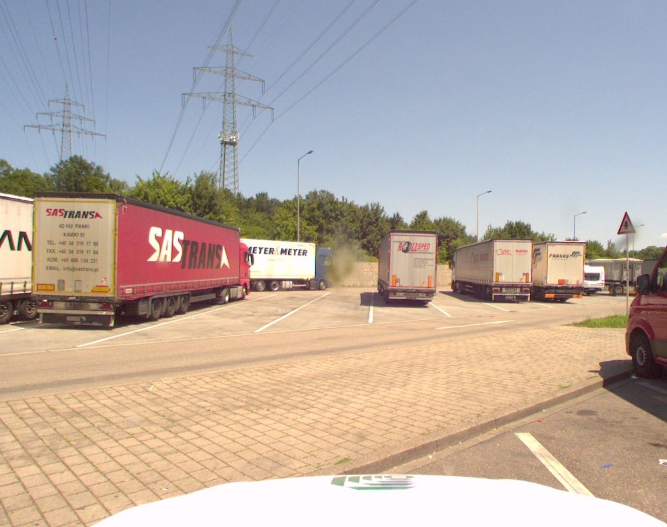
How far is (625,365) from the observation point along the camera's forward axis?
8.08m

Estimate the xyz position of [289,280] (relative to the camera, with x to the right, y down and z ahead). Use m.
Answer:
(-3.53, 1.47, 43.38)

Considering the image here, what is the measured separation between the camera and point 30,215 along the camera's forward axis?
15.4m

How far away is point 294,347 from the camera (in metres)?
11.6

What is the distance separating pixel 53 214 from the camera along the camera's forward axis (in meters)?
15.7

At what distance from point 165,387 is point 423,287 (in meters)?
20.9

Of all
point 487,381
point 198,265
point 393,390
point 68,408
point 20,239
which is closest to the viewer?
point 68,408

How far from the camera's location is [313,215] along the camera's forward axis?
5593 cm

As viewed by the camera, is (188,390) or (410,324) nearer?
(188,390)

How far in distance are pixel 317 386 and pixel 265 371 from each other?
128 cm

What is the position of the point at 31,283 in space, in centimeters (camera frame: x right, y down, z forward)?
(-887, 60, 1574)

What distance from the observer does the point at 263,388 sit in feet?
21.9

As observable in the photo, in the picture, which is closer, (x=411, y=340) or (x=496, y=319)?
(x=411, y=340)

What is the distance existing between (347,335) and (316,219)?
140 ft

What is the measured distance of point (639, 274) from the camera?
24.5 feet

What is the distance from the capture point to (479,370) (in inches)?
309

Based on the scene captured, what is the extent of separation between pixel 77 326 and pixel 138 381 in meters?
10.2

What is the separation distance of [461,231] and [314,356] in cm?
6599

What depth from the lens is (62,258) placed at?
1562 cm

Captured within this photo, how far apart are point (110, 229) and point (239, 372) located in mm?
9554

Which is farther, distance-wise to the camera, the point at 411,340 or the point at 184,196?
the point at 184,196

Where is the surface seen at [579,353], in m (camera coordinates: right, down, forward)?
(4.73, 1.70, 9.40)

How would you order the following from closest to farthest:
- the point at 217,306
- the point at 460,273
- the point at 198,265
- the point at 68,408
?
the point at 68,408 < the point at 198,265 < the point at 217,306 < the point at 460,273
